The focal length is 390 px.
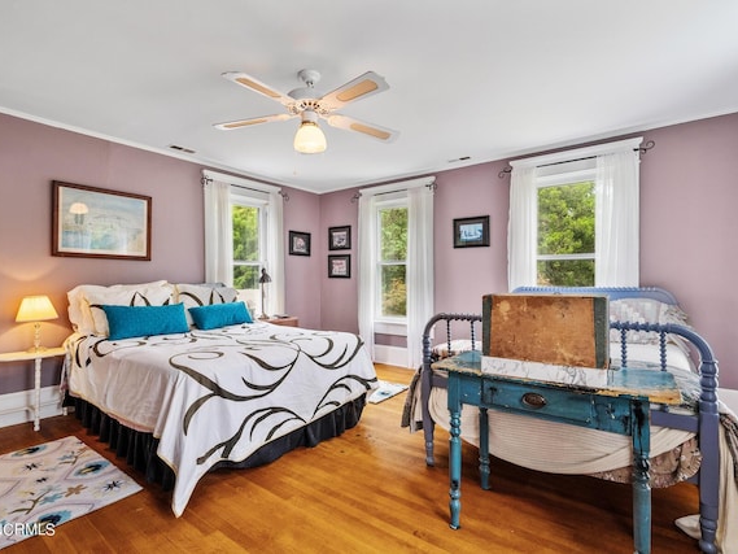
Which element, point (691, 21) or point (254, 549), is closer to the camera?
point (254, 549)

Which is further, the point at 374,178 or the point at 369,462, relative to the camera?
the point at 374,178

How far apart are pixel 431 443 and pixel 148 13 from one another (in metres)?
2.83

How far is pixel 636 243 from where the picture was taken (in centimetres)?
353

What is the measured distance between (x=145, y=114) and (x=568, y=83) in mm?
3176

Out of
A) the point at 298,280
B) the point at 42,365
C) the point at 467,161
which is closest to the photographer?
the point at 42,365

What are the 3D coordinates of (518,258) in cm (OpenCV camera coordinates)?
(154, -19, 412)

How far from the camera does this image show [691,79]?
2.71m

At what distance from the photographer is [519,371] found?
5.49ft

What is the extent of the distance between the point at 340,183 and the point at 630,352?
3.94 meters

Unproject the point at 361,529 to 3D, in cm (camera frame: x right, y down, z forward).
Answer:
(-4, 118, 183)

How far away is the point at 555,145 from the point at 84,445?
4744 mm

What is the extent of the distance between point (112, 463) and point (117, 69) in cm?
248

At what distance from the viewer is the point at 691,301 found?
3.39 meters

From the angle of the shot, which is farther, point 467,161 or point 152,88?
point 467,161

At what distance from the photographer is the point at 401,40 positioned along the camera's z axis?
219 cm

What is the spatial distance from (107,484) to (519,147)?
4312mm

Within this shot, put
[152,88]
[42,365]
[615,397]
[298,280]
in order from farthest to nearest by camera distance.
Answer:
[298,280], [42,365], [152,88], [615,397]

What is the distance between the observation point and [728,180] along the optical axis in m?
3.25

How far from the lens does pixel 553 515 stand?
195cm

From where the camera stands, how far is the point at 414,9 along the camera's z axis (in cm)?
194

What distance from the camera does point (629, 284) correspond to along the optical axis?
3532 millimetres

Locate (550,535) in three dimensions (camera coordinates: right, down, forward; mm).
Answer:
(820, 1169, 1804)
